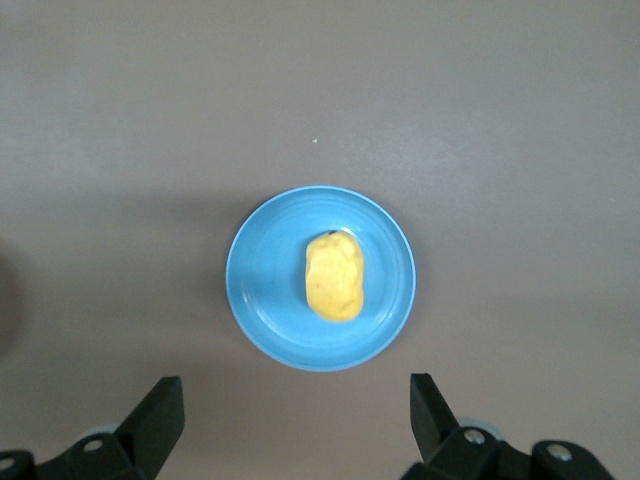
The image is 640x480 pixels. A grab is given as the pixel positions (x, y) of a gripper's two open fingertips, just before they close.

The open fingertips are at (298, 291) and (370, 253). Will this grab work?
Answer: Yes

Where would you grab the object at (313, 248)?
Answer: [[296, 274], [371, 274]]

